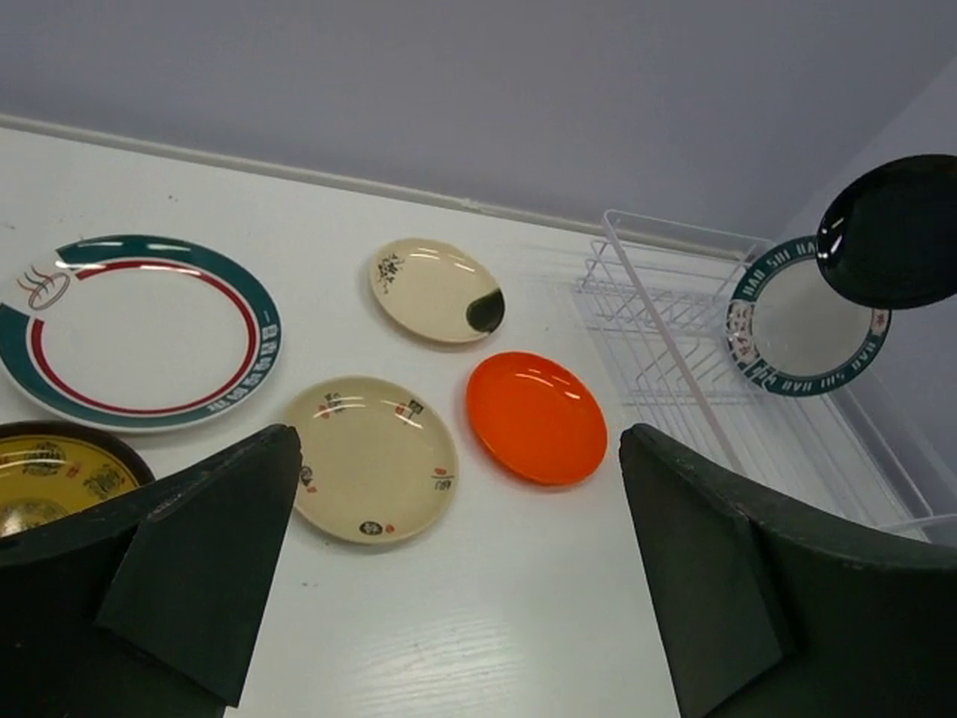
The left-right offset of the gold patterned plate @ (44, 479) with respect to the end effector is 275 mm to the left.
